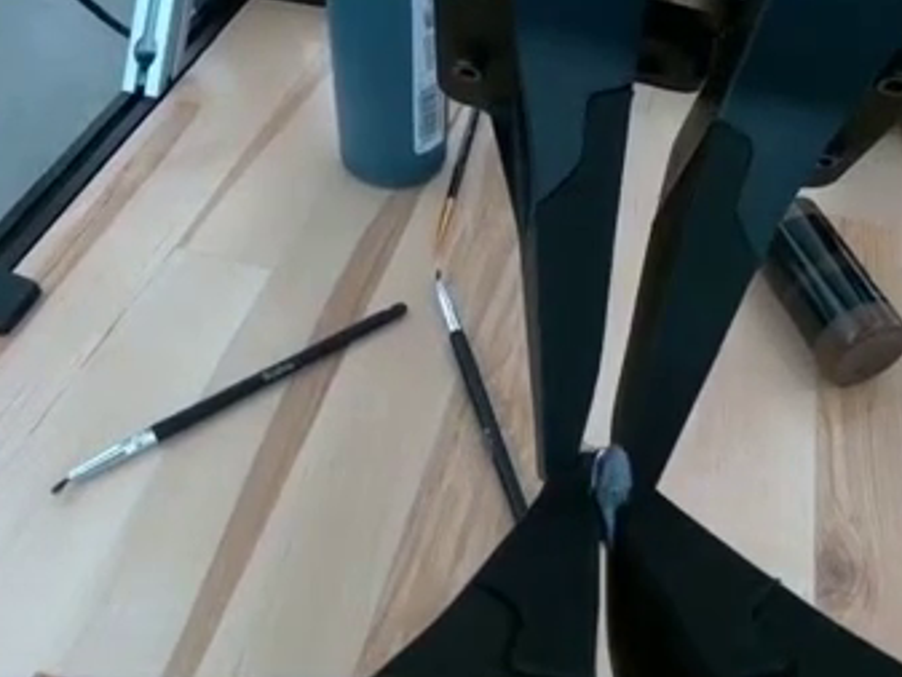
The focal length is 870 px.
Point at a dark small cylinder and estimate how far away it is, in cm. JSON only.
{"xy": [847, 319], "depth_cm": 32.0}
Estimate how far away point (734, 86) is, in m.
0.115
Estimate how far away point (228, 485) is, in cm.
29.0
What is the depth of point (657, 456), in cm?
11.6
